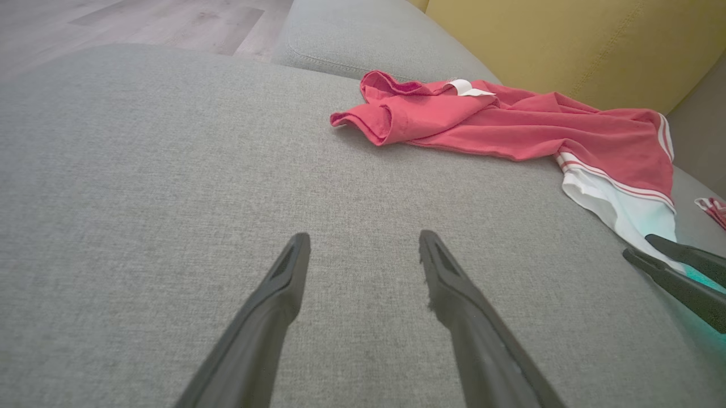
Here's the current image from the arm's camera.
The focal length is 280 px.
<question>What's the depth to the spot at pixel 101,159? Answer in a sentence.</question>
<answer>From the viewpoint of this photo, the spot at pixel 101,159 is 174 mm away.</answer>
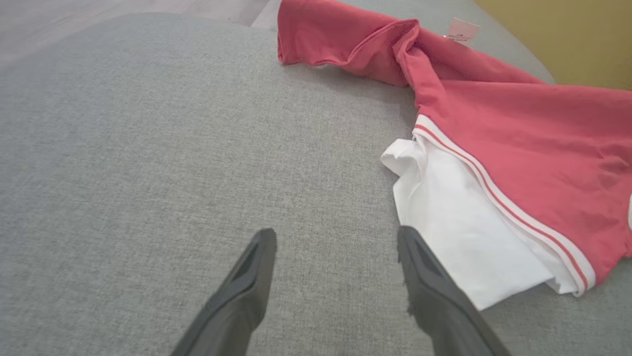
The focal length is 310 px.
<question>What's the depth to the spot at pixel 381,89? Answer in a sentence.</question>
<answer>From the viewpoint of this photo, the spot at pixel 381,89 is 305 mm away.</answer>
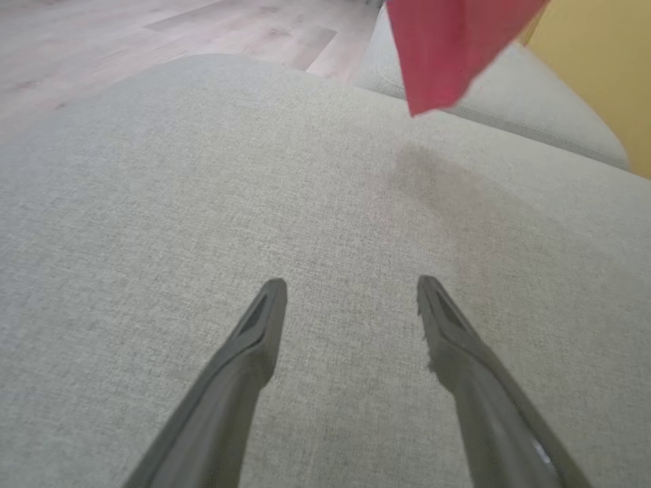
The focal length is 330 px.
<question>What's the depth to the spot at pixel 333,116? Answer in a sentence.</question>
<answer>From the viewpoint of this photo, the spot at pixel 333,116 is 322 mm away.</answer>
